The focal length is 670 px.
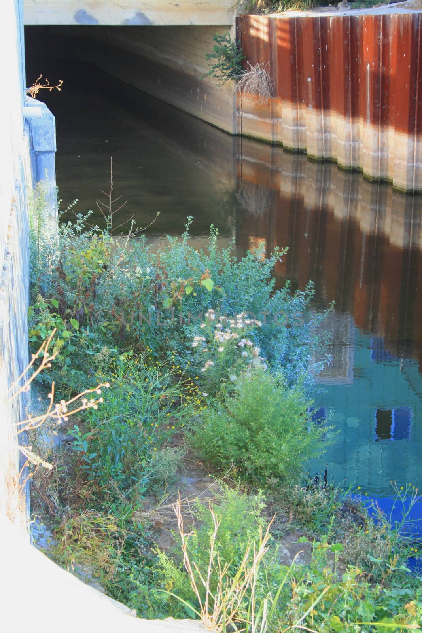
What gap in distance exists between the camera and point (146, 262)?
649 cm

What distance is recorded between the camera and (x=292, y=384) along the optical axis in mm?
5949

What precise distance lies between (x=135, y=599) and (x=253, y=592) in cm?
99

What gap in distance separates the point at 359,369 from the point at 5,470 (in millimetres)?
5170

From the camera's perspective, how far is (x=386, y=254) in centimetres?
1059

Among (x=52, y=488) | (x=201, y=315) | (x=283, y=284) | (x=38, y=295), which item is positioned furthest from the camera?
(x=283, y=284)

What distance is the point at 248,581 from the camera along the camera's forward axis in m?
2.52

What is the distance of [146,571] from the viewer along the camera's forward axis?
3.59 meters

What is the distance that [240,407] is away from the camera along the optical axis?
454 cm

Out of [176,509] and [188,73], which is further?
[188,73]

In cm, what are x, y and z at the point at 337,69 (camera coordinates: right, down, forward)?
(273, -535, 1448)

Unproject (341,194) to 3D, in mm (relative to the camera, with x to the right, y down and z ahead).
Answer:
(2659, -2487, 13609)

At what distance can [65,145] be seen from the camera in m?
18.1

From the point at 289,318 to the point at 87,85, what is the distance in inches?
973

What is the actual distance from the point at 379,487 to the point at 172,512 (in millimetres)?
2016

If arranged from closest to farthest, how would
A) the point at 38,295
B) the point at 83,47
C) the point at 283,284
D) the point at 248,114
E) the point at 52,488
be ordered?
the point at 52,488, the point at 38,295, the point at 283,284, the point at 248,114, the point at 83,47

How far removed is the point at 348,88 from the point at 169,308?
10.1 meters

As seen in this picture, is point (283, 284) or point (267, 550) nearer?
point (267, 550)

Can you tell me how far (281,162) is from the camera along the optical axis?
633 inches

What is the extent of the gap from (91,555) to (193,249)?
145 inches

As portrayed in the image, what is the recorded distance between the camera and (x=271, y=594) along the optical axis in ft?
9.14

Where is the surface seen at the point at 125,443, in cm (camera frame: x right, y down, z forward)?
(-55, 82, 432)

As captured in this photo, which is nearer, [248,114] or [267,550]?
[267,550]
